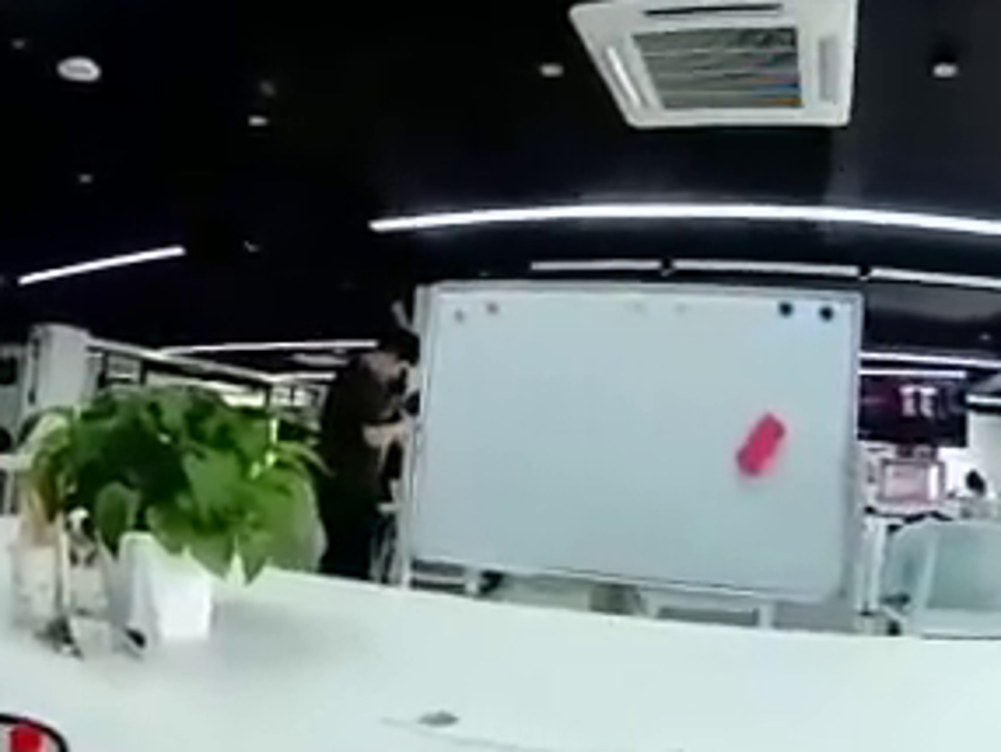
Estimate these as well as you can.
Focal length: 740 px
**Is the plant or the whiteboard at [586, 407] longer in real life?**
whiteboard

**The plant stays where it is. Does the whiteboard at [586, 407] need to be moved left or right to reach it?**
left

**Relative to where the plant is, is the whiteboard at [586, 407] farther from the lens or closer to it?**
farther

